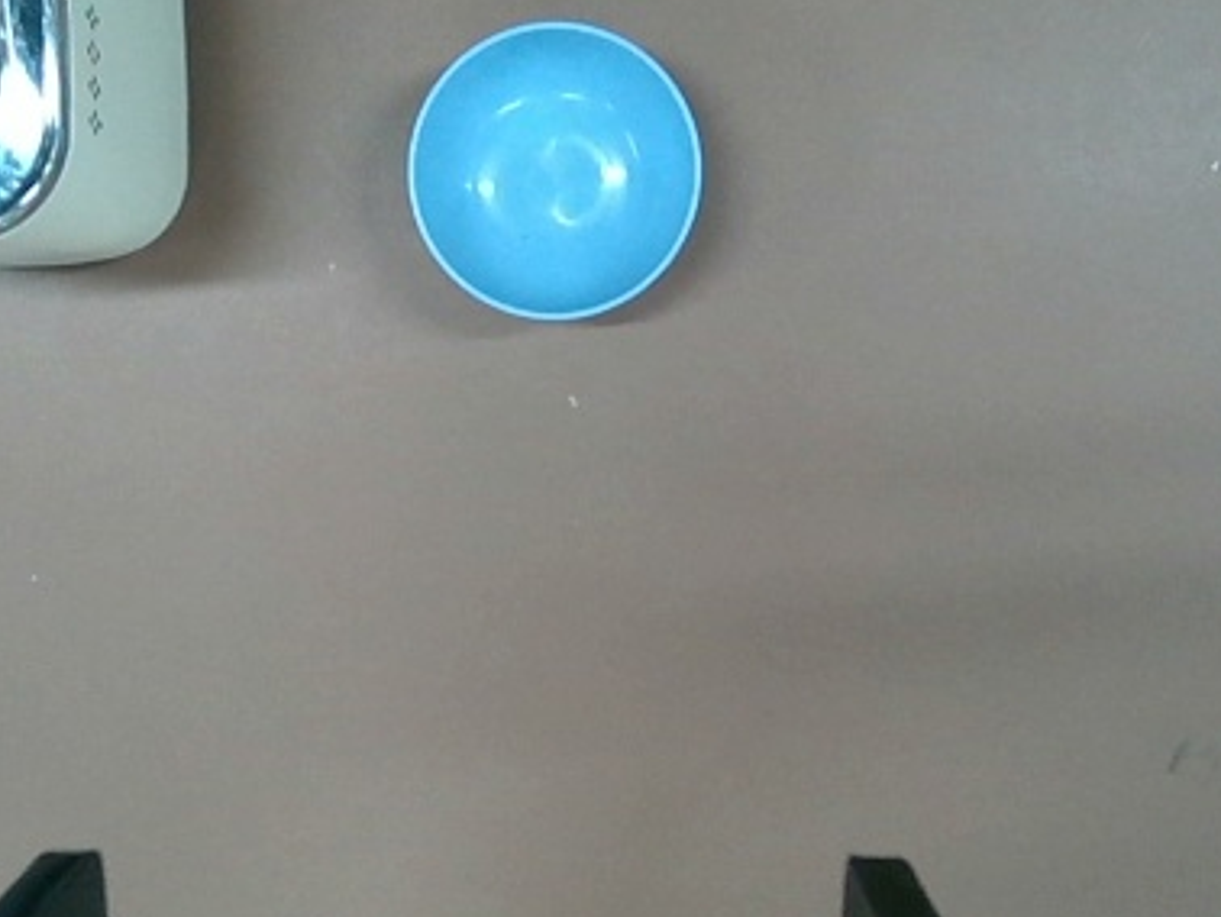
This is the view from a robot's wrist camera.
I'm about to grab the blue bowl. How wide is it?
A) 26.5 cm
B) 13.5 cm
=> B
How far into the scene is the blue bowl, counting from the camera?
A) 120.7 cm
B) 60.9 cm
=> B
